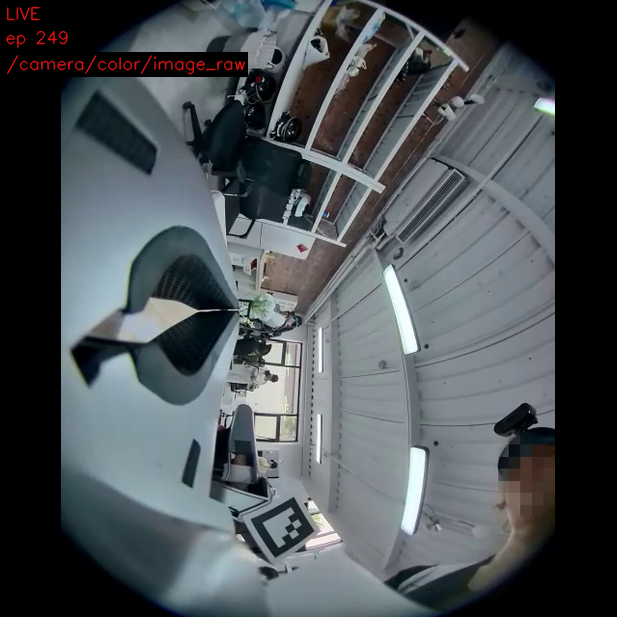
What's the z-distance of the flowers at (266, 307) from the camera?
2.9 feet

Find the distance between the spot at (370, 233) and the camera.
7.9 feet

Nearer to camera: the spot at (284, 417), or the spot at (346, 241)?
the spot at (346, 241)

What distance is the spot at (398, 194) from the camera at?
5.8 feet

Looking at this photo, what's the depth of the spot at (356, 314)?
10.1 feet

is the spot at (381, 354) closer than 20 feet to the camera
yes

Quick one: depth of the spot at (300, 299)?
15.7 feet

